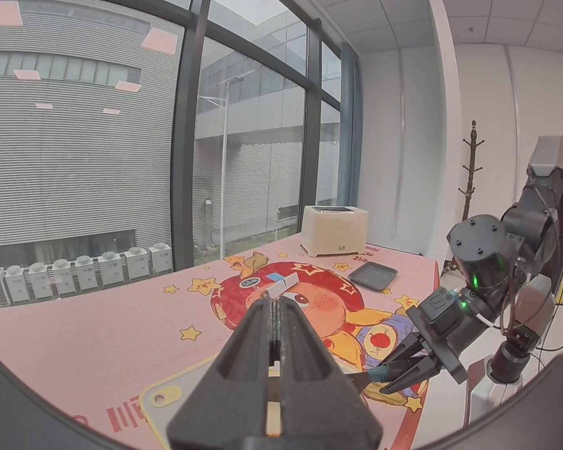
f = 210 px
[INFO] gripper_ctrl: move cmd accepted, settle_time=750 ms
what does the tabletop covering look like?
pink with cartoon art and stars
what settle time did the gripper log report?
The log reported a settle time of 750 ms.
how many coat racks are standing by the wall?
There is one coat rack.
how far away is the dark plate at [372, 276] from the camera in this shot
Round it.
Roughly 2 feet.
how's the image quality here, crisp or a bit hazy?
a bit hazy and washed out
